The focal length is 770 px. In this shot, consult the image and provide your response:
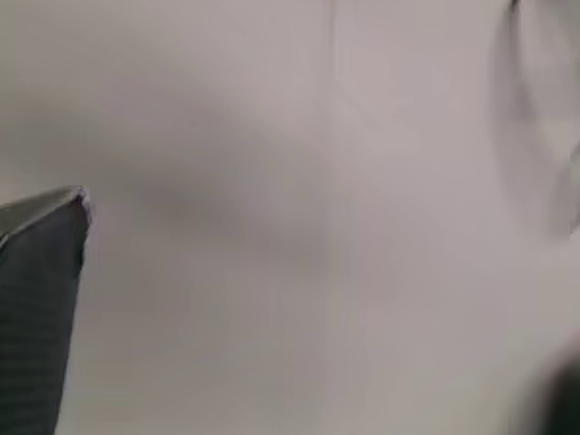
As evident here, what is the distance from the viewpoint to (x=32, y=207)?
0.088 metres

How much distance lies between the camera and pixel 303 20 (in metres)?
0.320

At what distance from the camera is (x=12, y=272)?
7.4cm

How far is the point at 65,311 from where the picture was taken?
0.303 feet
